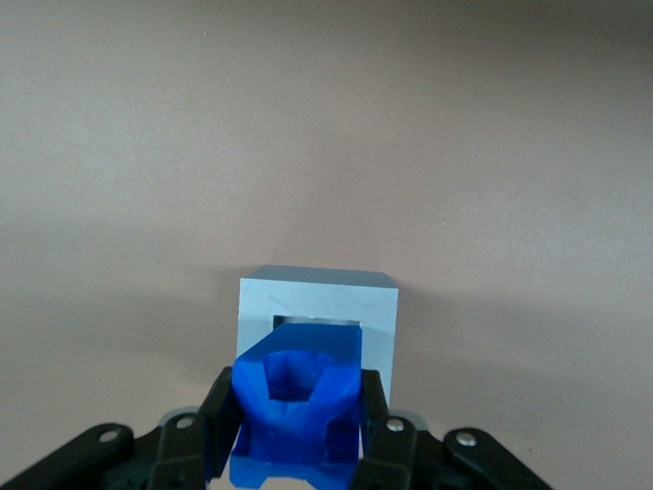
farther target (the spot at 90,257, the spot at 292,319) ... the spot at 90,257
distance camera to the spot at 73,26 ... 29.2 cm
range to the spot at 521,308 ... 30.3 cm
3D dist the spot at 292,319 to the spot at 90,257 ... 18.3 cm
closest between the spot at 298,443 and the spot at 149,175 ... the spot at 298,443
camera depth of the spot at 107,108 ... 29.5 cm
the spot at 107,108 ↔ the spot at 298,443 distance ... 28.6 cm
